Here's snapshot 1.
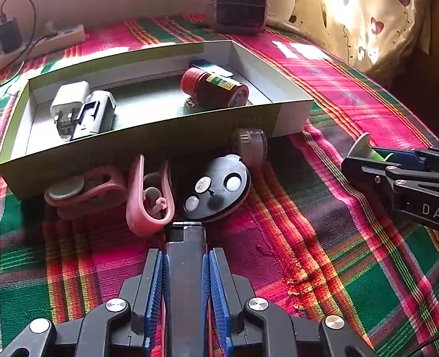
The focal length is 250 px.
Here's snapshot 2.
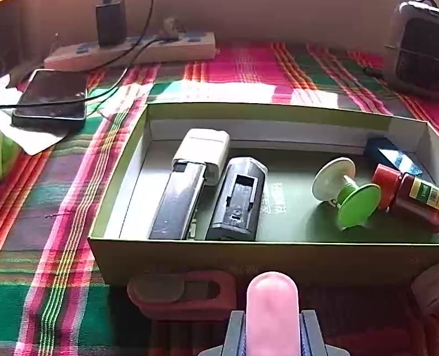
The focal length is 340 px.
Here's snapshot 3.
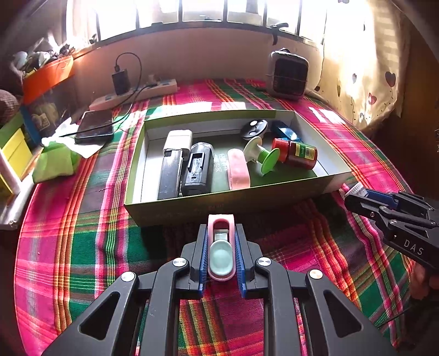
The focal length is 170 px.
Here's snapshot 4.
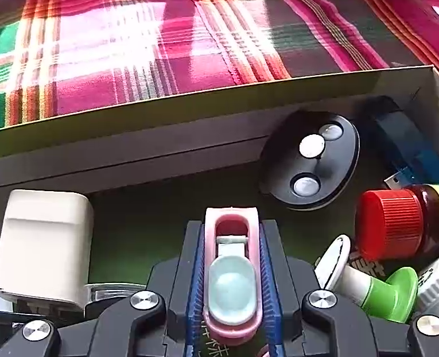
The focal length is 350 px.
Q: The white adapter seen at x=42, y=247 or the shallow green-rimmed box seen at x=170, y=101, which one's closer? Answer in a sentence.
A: Of the two, the shallow green-rimmed box seen at x=170, y=101 and the white adapter seen at x=42, y=247, the one nearest the camera is the white adapter.
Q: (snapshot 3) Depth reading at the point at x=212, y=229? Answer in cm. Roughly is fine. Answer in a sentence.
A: The camera is separated from the point at x=212, y=229 by 11 cm.
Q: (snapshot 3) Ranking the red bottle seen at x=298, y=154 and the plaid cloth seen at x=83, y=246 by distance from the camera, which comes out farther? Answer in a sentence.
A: Between the plaid cloth seen at x=83, y=246 and the red bottle seen at x=298, y=154, the one that lies farther from the camera is the red bottle.
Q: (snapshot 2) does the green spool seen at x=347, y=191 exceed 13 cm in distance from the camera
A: Yes.
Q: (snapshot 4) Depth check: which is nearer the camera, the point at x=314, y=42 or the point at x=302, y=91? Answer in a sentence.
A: In the comparison between the point at x=314, y=42 and the point at x=302, y=91, the closer to the camera is the point at x=302, y=91.
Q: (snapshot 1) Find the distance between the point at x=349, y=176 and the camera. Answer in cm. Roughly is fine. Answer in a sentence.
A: The range from the camera to the point at x=349, y=176 is 18 cm.
